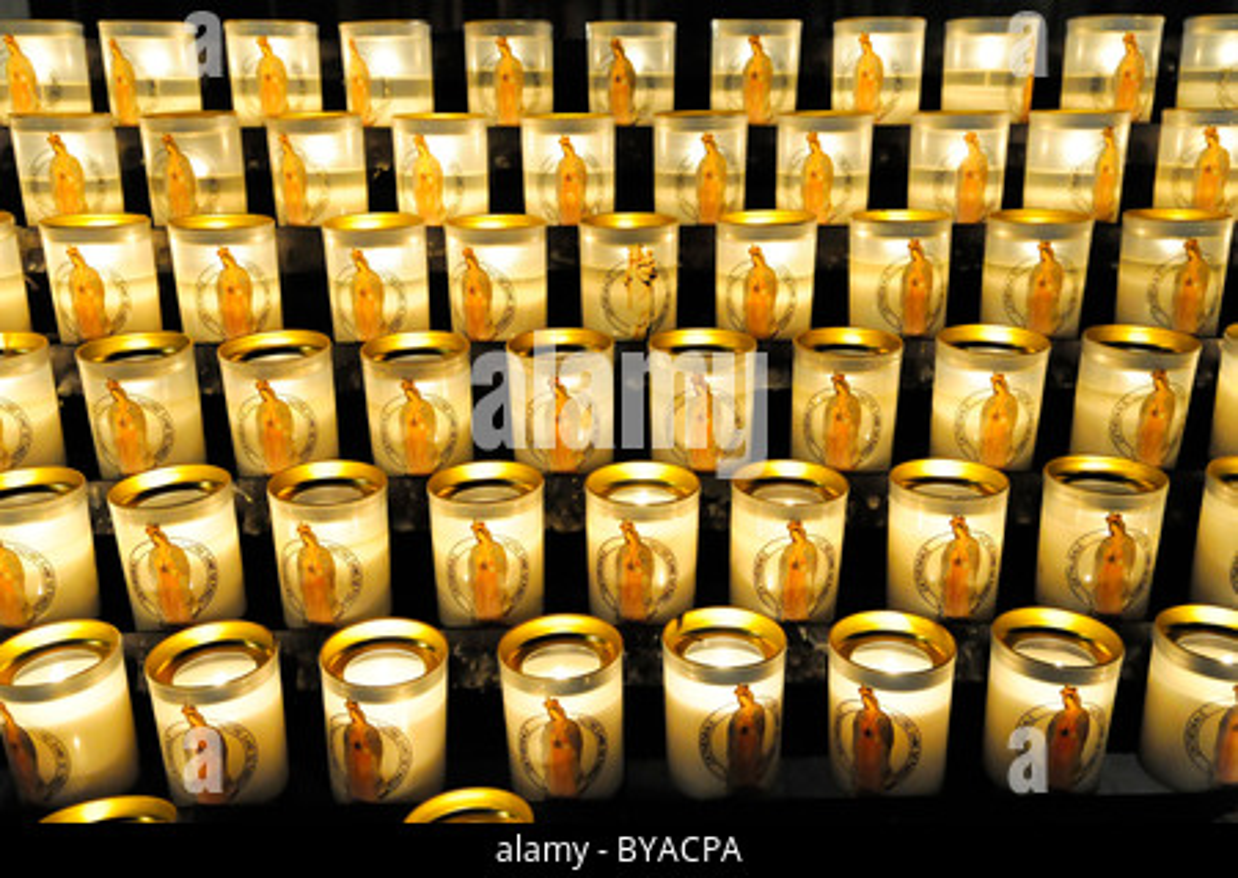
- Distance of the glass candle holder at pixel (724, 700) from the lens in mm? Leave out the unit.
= 821
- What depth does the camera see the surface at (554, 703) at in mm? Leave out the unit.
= 811
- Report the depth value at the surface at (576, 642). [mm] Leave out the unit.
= 856
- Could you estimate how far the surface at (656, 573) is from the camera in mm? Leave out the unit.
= 877
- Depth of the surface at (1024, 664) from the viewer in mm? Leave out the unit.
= 820
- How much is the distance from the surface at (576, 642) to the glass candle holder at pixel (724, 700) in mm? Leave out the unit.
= 76
